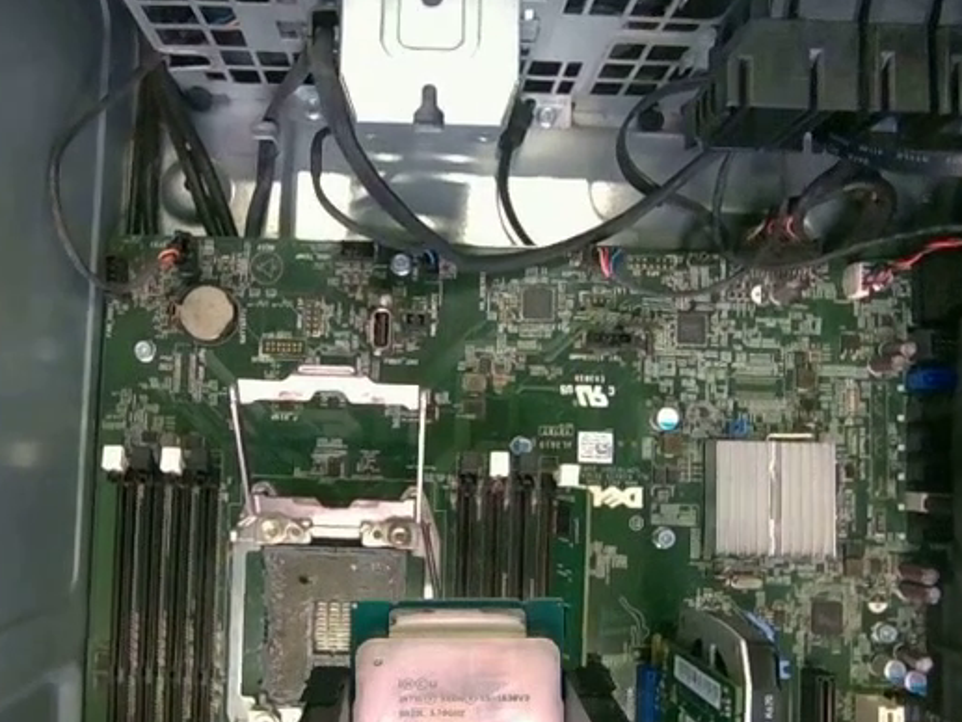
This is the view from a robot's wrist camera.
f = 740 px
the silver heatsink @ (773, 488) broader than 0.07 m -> no
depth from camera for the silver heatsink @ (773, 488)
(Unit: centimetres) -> I'd estimate 26.3 cm.
